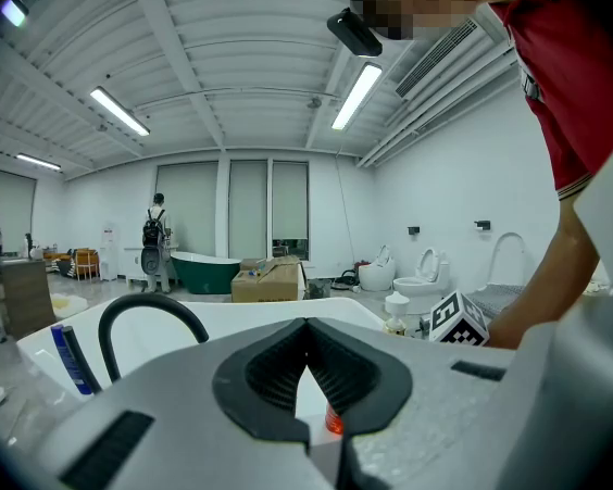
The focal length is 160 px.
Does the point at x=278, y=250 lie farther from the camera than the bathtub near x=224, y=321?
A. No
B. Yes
B
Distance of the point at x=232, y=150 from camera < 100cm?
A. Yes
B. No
B
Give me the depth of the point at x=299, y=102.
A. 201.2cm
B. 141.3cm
A
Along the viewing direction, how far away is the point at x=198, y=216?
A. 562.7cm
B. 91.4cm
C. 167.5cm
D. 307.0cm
D
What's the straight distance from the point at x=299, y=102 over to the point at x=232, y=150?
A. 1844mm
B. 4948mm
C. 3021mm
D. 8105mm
A
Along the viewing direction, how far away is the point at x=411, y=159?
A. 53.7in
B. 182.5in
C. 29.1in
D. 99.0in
D
